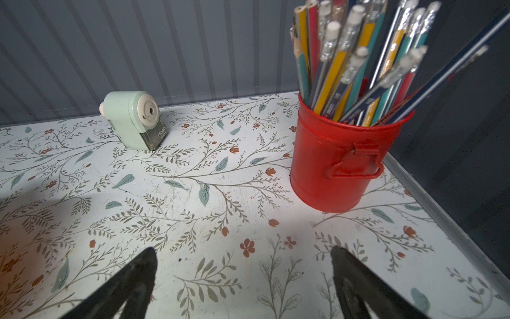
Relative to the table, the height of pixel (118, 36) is 13.0 cm.
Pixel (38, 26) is 15.6 cm above the table.
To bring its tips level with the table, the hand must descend 9.7 cm.
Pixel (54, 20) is 16.2 cm above the table.
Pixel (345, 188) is 4.7 cm above the table.
